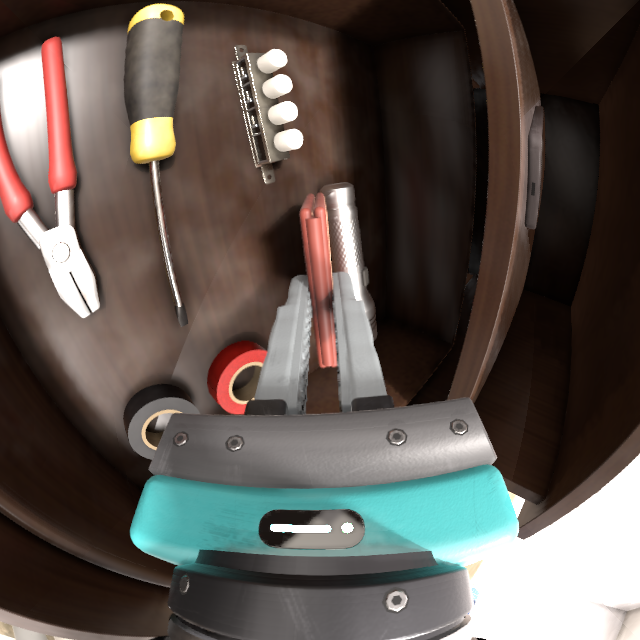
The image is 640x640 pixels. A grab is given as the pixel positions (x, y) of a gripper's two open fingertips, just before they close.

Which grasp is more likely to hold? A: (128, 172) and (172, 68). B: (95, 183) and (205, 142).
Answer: B

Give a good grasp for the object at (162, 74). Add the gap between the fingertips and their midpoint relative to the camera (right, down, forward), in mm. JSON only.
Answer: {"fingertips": [[102, 158], [194, 84]], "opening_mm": 73, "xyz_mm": [-98, -117, 104]}

